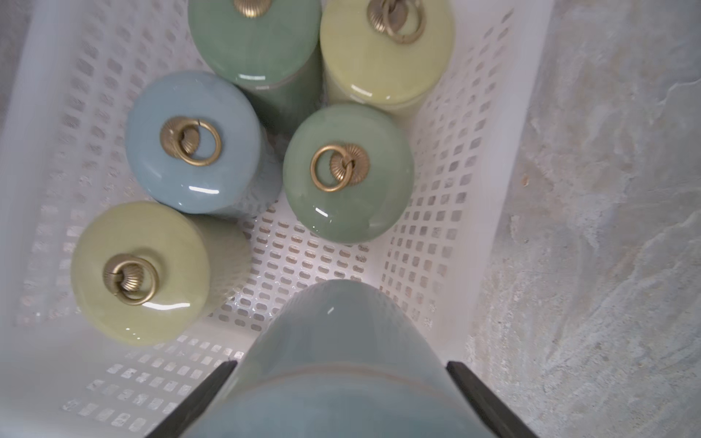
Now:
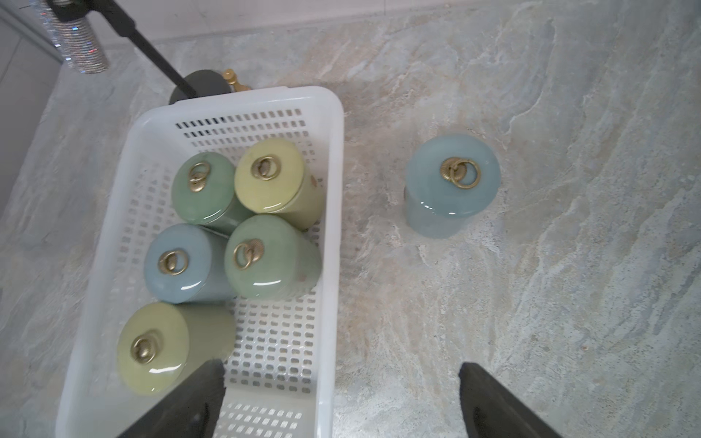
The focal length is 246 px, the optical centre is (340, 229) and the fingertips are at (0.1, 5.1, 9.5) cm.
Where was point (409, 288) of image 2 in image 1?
[487, 263]
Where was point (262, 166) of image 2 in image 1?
[395, 10]
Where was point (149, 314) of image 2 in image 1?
[137, 222]
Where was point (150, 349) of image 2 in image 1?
[143, 281]
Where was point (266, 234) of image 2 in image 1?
[374, 143]
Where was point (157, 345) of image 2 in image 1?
[156, 277]
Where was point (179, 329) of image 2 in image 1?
[196, 258]
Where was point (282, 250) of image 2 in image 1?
[396, 180]
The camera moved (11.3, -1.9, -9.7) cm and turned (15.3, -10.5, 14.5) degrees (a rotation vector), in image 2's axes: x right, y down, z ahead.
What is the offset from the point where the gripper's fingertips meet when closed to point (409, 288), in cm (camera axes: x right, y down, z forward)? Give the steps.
Match in image 1: (487, 263)
Lens distortion: small
Without the rotation = (487, 263) rotated by (-15.3, 10.5, -14.5) degrees = (582, 290)
Parallax in x = 582 − 409 = 173 px
Pixels from centre = 582 − 340 = 242 px
Depth = (focal length × move right − pixels from centre × move ahead) ÷ parallax = (246 × 11.3 − 242 × (-9.7)) ÷ 173 = (2779.8 − (-2347.4)) ÷ 173 = 5127.2 ÷ 173 = 29.6 cm
Right of the camera ≈ 8.3 cm
Down from the camera ≈ 6.6 cm
Offset = (right, down, depth) − fingertips = (8.3, 6.6, 29.6) − (0.1, 5.1, 9.5) = (8.2, 1.5, 20.1) cm
Between the fingers? no
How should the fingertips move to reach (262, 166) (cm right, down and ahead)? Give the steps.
Match in image 1: (395, 10)
Lens distortion: small
Without the rotation = (395, 10) rotated by (-15.3, 10.5, -14.5) degrees = (388, 91)
Parallax in x = 388 − 262 = 126 px
Pixels from centre = 388 − 340 = 48 px
Depth = (focal length × move right − pixels from centre × move ahead) ÷ parallax = (246 × 11.3 − 48 × (-9.7)) ÷ 126 = (2779.8 − (-465.6)) ÷ 126 = 3245.4 ÷ 126 = 25.8 cm
Right of the camera ≈ -8.2 cm
Down from the camera ≈ -6.2 cm
Offset = (right, down, depth) − fingertips = (-8.2, -6.2, 25.8) − (0.1, 5.1, 9.5) = (-8.3, -11.3, 16.3) cm
Between the fingers? no
